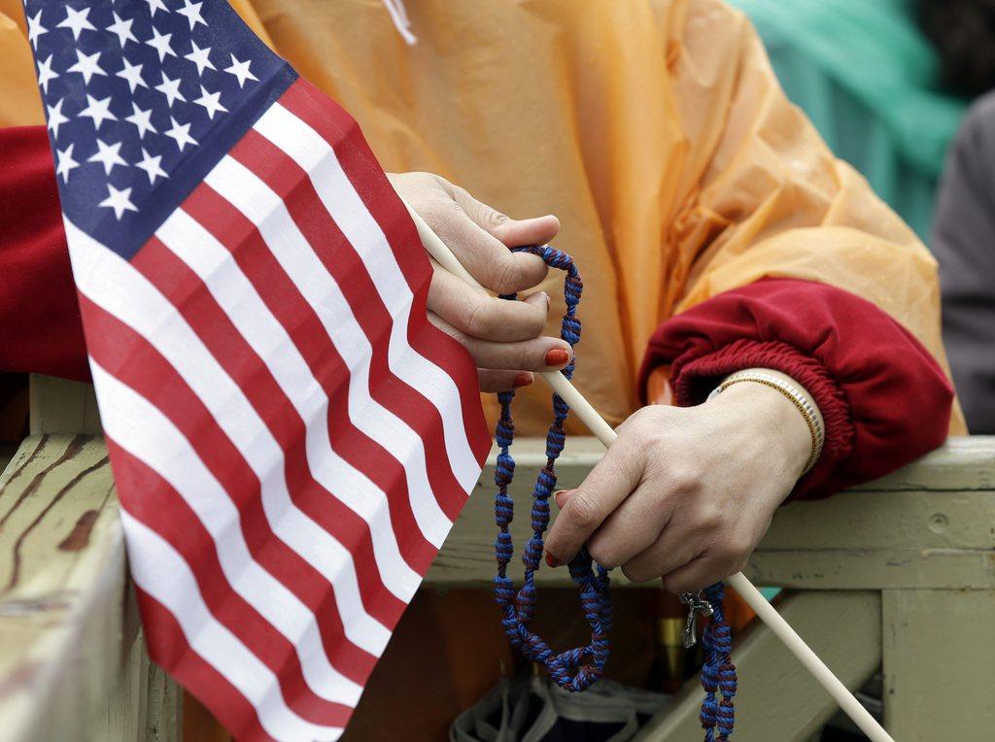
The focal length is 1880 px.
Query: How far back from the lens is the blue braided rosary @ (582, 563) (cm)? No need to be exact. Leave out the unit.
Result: 98
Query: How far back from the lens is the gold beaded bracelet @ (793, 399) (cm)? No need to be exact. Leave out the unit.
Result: 103
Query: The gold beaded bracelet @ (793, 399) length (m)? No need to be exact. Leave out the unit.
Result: 0.06
